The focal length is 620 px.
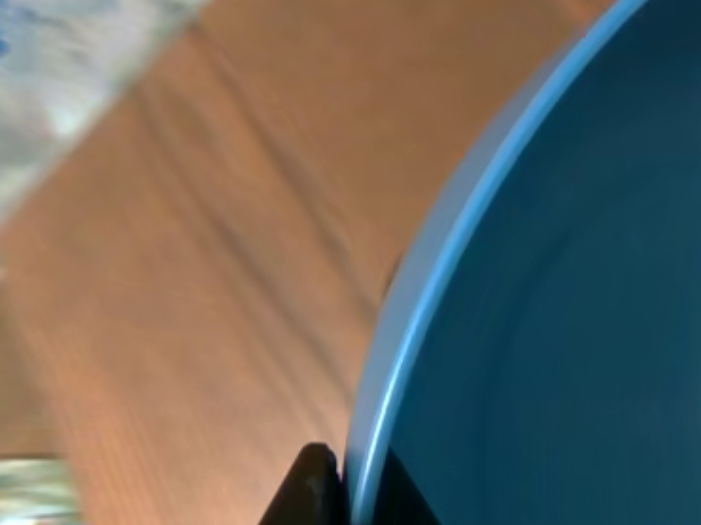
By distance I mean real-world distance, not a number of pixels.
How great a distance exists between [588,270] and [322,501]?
8.0 centimetres

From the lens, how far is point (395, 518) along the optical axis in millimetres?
68

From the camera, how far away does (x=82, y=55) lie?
0.480 meters

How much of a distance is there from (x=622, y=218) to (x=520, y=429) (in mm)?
49

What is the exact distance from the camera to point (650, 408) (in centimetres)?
13.9

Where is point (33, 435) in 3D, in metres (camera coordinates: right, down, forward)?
(-0.455, 0.248, 0.875)

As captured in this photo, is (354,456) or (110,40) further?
(110,40)

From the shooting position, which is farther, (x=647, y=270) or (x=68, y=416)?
(x=68, y=416)

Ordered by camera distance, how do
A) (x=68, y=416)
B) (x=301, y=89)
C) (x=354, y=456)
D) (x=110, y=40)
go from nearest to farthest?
1. (x=354, y=456)
2. (x=301, y=89)
3. (x=68, y=416)
4. (x=110, y=40)

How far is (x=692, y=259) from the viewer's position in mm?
133

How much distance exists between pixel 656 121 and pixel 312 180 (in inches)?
11.45

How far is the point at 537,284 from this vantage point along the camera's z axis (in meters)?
0.123

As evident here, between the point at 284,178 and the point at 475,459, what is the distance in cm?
30.6

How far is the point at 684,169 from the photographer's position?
126mm

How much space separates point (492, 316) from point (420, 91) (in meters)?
0.281

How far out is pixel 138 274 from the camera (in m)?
0.446

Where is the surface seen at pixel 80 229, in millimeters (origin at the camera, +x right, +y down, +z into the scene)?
(-215, -26, 486)

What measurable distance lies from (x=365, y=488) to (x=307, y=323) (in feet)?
1.002

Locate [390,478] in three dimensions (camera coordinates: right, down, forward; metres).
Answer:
(0.005, 0.027, 0.078)

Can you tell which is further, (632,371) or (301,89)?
(301,89)

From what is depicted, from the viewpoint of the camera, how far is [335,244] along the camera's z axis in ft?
1.243

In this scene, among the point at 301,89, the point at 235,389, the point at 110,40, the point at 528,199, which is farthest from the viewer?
the point at 110,40

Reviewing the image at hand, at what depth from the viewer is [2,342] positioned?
0.690 metres
